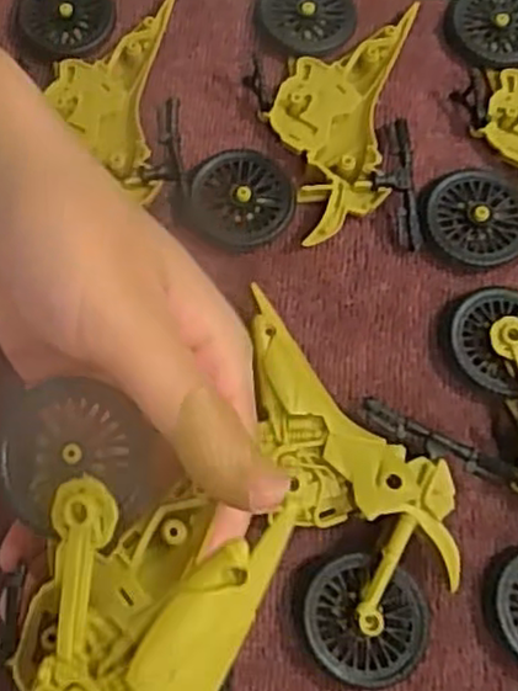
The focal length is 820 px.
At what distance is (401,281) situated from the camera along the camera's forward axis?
0.30 meters

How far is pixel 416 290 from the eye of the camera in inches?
11.64

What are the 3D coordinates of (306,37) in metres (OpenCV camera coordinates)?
(0.018, -0.119, 0.307)

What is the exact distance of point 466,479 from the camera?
283 mm

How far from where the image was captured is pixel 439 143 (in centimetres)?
31.1

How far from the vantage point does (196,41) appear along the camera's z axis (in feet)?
1.00

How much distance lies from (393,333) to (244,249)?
59 millimetres

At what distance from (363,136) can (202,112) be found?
0.06 metres

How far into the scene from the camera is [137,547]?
202 mm

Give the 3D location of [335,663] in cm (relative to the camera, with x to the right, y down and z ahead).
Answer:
(2.1, 9.3, 26.2)

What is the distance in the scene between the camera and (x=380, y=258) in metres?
0.30

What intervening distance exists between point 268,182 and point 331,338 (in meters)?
0.06

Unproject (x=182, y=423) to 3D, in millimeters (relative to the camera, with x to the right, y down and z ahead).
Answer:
(-18, 17, 189)

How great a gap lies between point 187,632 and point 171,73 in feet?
0.70

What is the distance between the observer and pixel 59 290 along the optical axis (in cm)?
18.6

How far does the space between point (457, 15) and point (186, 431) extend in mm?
219

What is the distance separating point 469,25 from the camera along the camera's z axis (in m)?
0.32
